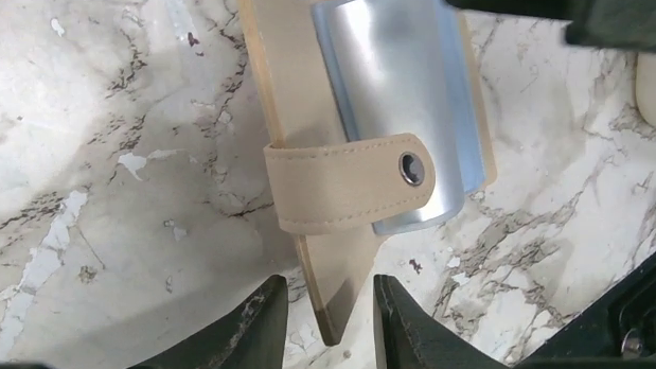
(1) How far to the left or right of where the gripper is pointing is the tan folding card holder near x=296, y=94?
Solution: 1.0 cm left
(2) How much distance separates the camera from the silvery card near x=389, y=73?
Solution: approx. 18.3 cm
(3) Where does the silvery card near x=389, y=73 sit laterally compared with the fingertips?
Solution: 2.2 cm right
